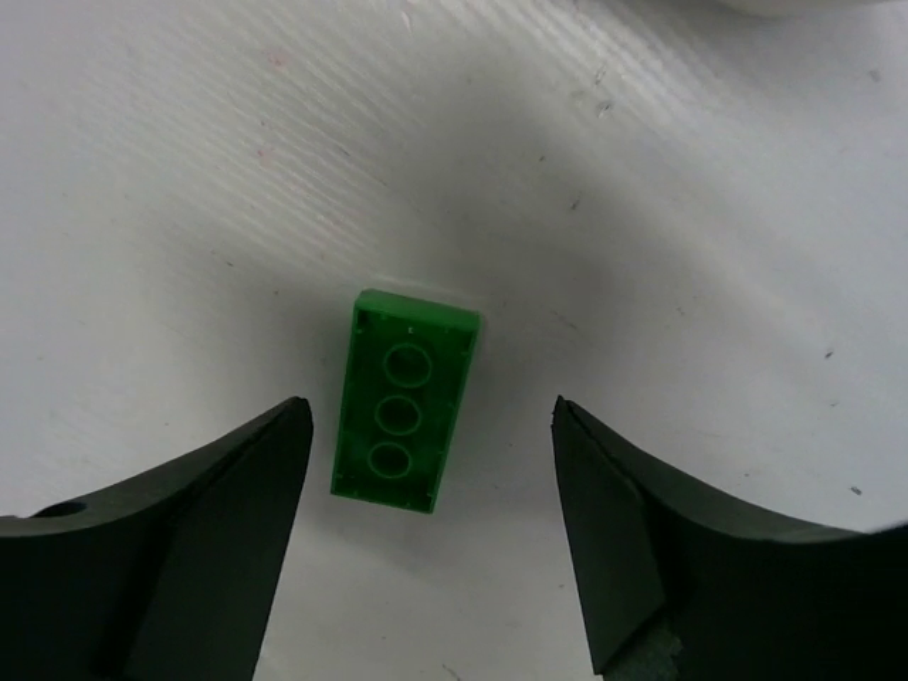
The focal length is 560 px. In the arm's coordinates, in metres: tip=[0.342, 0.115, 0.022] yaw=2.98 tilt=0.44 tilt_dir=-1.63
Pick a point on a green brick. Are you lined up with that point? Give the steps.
Green brick: pixel (405, 399)
Going straight down, the gripper lands at: (431, 406)
Error right in the picture ≈ -0.007 m
Error up in the picture ≈ 0.002 m
Picture right, in the arm's axes = (cos(yaw), sin(yaw)) = (cos(2.98), sin(2.98)) = (-0.987, 0.161)
Picture up, in the arm's axes = (-sin(yaw), cos(yaw)) = (-0.161, -0.987)
Move = error right × picture right + error up × picture up = -0.007 × (-0.987, 0.161) + 0.002 × (-0.161, -0.987) = (0.007, -0.003) m
New position = tip + move = (0.342, 0.115) + (0.007, -0.003) = (0.349, 0.112) m
Distance to move = √(0.007² + (-0.003)²) = 0.008 m
Lined up (within 0.02 m)? 0.008 < 0.02, so yes
